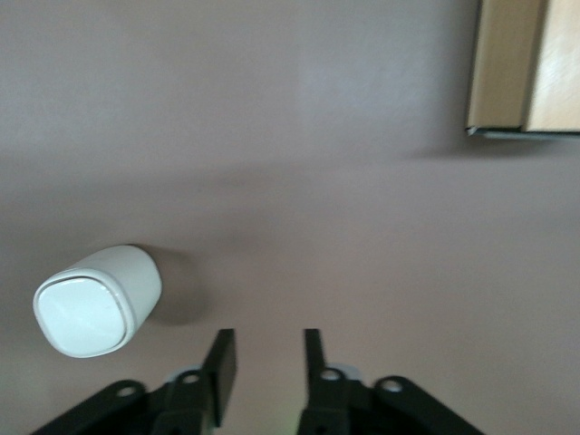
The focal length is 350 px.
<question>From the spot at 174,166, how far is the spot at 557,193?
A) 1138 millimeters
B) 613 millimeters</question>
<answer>B) 613 millimeters</answer>
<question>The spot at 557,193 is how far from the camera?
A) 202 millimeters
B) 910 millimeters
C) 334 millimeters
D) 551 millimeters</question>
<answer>D) 551 millimeters</answer>
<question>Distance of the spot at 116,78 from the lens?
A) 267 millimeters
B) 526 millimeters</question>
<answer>B) 526 millimeters</answer>
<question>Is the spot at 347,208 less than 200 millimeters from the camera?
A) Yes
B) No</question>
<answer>B) No</answer>
